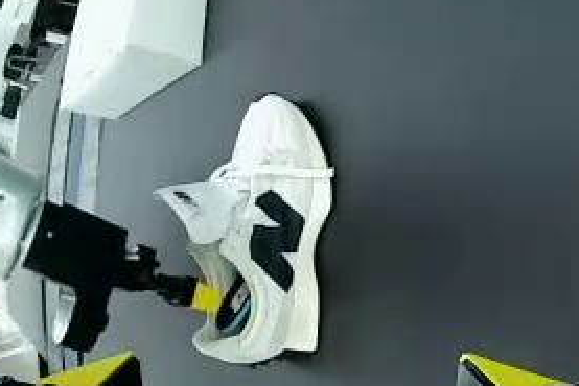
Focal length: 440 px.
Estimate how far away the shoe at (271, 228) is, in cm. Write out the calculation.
Actual size ≈ 14.3 cm
Endpoints: (191, 249), (326, 214)
Apparent size = √((326 - 191)² + (249 - 214)²) = 139 px
Depth = focal length · actual size / apparent size = 440 · 14.3 / 139 = 45.3 cm
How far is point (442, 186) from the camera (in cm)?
37.3
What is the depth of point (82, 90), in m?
0.739
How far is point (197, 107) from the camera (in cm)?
67.6
